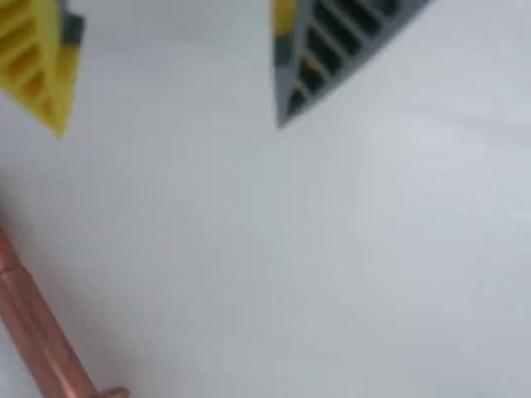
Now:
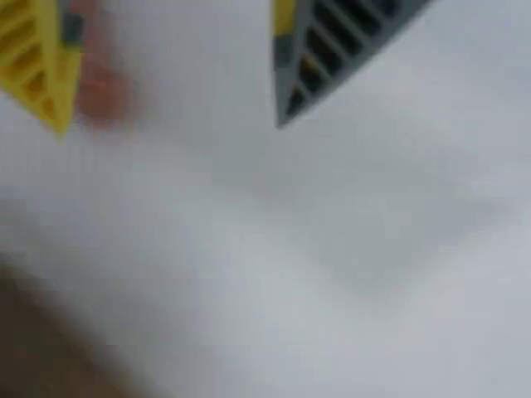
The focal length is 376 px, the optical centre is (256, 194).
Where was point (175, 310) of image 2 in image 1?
[157, 224]
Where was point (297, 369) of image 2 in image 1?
[329, 247]
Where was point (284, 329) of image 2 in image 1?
[294, 206]
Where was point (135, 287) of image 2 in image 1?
[99, 212]
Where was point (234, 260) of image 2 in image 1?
[203, 145]
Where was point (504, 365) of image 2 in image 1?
out of view
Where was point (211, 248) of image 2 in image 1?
[171, 139]
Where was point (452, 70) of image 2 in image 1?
out of view
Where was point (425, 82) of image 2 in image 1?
out of view
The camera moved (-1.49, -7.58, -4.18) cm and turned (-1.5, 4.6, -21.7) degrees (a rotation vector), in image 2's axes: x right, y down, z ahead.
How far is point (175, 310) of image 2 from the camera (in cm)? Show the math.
Match in image 1: (157, 224)
Lens distortion: small
Without the rotation = (157, 224) rotated by (1.5, -4.6, 21.7) degrees = (122, 170)
Shift in y = 170 - 310 = -140 px
Pixels from centre = 170 - 194 = -24 px
Depth = (focal length * move down - pixels from centre * move ahead) / shift = (376 * (-7.58) - (-24) * (-4.18)) / (-140) = (-2850.08 - 100.32) / (-140) = -2950.4 / (-140) = 21.1 cm
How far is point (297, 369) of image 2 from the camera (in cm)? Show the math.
Match in image 1: (329, 247)
Lens distortion: small
Without the rotation = (329, 247) rotated by (1.5, -4.6, 21.7) degrees = (276, 254)
Shift in y = 254 - 369 = -115 px
Pixels from centre = 254 - 194 = 60 px
Depth = (focal length * move down - pixels from centre * move ahead) / shift = (376 * (-7.58) - 60 * (-4.18)) / (-115) = (-2850.08 - (-250.8)) / (-115) = -2599.28 / (-115) = 22.6 cm
